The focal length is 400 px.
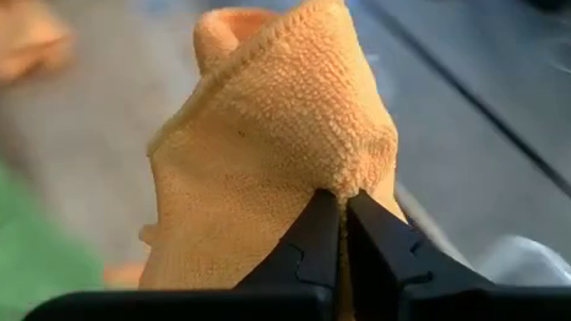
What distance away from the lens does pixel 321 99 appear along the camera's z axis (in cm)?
10.6

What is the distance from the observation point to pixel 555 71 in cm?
215.0

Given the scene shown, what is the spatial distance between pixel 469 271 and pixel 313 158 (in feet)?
0.17

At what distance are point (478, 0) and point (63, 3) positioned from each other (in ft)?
8.26

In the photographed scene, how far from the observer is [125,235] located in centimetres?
44.6

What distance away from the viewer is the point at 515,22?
7.688ft

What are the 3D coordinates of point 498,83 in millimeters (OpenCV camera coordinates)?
(1128, -405, 2022)

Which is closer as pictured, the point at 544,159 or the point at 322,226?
the point at 322,226

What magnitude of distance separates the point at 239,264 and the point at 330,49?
0.219 ft

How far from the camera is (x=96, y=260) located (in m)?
0.42

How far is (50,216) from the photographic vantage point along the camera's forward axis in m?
0.45

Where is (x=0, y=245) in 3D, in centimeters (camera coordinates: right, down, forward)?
(-27.4, 8.2, 40.0)

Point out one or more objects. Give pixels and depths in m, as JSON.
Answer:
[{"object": "orange towel", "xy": [277, 151], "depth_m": 0.113}]

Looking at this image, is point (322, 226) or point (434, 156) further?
point (434, 156)

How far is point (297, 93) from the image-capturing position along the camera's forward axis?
0.11 meters

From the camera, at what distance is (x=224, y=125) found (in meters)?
0.12

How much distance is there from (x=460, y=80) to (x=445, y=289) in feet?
7.11

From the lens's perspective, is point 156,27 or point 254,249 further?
point 156,27
